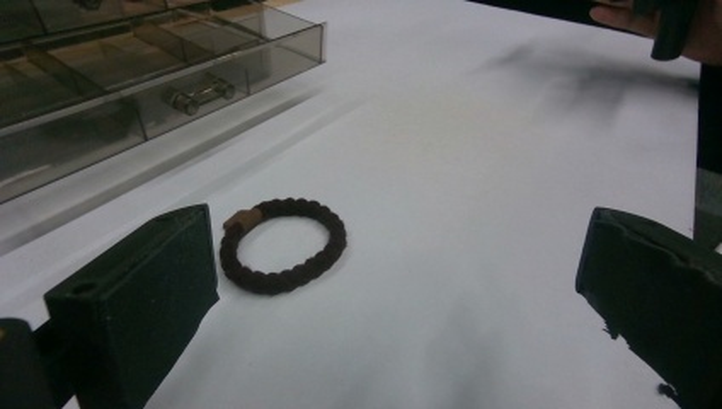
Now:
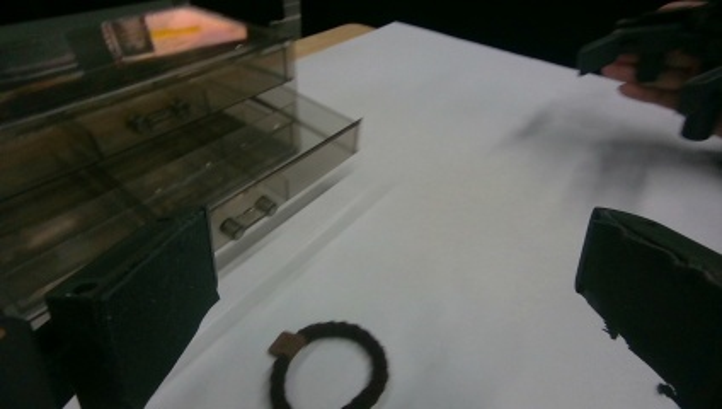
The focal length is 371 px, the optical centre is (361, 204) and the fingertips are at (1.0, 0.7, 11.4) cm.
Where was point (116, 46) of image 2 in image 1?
out of view
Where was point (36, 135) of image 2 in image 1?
out of view
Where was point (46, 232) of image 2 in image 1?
out of view
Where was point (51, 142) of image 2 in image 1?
out of view
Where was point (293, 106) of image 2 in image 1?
[258, 12]
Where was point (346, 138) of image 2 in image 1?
[311, 44]
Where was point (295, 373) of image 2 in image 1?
[249, 242]
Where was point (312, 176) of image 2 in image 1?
[275, 77]
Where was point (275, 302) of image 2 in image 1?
[233, 188]
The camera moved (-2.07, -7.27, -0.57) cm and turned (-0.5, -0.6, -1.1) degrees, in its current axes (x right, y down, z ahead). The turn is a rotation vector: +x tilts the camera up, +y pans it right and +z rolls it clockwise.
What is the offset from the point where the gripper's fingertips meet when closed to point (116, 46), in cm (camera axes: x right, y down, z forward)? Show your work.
Same point in image 1: out of view, so can't triangulate
Estimated depth: about 25.3 cm
Right of the camera: about -16.9 cm
Down from the camera: about -10.9 cm
Offset = (right, down, depth) - fingertips = (-16.9, -10.9, 25.3) - (1.0, 0.7, 11.4) = (-17.9, -11.6, 13.9) cm
If I closed now, would that point be between the fingertips? no
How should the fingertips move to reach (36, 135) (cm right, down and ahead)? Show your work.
Same point in image 1: out of view, so can't triangulate
Estimated depth: about 17.8 cm
Right of the camera: about -15.8 cm
Down from the camera: about -3.4 cm
Offset = (right, down, depth) - fingertips = (-15.8, -3.4, 17.8) - (1.0, 0.7, 11.4) = (-16.8, -4.1, 6.4) cm
If I closed now, would that point be between the fingertips? no
